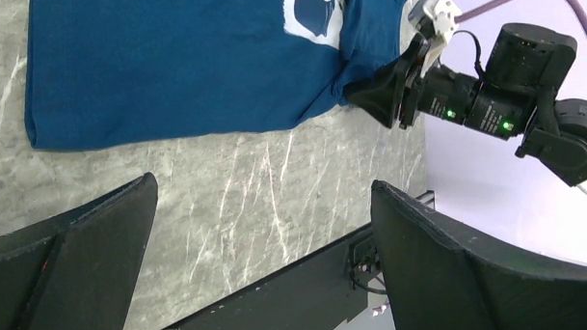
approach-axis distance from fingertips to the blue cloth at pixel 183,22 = 209 mm
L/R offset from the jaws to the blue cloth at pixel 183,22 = 79 mm to the left
